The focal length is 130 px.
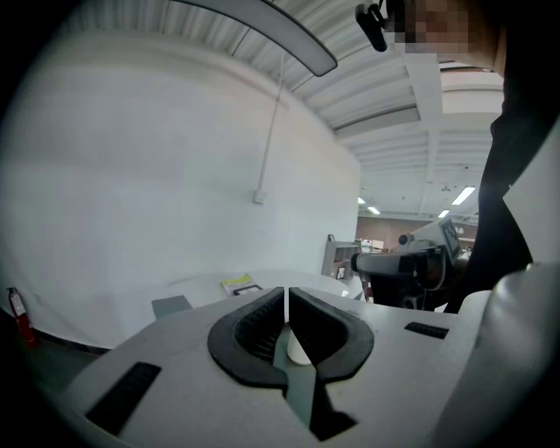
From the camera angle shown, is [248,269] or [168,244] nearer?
[168,244]

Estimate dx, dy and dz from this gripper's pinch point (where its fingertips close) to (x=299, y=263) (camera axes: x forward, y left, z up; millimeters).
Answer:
(1256, -168, -380)

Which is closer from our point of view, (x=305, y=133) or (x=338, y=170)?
(x=305, y=133)

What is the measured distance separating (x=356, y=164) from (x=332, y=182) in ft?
3.296

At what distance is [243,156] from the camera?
904mm

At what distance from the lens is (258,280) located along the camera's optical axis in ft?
2.831

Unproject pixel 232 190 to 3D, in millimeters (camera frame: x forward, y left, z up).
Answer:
(881, 356, 231)

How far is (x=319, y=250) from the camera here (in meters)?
1.574

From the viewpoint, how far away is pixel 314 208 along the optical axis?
1437 mm

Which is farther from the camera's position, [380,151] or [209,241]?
[380,151]

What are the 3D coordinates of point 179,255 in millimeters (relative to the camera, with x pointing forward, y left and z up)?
(695, 647, -201)

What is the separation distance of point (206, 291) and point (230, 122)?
3.742 ft

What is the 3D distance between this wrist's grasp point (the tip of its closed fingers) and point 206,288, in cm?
75.6

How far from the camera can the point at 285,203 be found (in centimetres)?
118.2

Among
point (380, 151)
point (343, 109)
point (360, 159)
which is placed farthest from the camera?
point (360, 159)

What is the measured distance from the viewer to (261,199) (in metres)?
1.008

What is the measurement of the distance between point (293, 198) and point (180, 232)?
95.3cm

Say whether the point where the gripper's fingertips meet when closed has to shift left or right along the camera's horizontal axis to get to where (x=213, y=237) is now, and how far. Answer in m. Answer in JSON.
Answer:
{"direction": "left", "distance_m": 0.473}

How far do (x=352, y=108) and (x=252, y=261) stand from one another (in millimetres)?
1996

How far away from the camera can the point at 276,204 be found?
3.675 feet

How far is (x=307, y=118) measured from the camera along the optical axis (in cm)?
128.1

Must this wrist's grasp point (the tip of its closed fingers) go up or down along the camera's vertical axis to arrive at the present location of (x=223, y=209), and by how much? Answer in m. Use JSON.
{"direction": "up", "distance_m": 0.146}

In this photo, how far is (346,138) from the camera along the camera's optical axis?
1511mm

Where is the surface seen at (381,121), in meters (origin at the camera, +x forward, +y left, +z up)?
(1.109, -1.167, 1.207)

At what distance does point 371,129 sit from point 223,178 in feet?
5.692

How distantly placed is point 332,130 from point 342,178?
71.6cm

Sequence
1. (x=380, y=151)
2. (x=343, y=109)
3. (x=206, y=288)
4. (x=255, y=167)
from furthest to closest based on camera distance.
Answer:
(x=380, y=151) > (x=343, y=109) > (x=255, y=167) > (x=206, y=288)
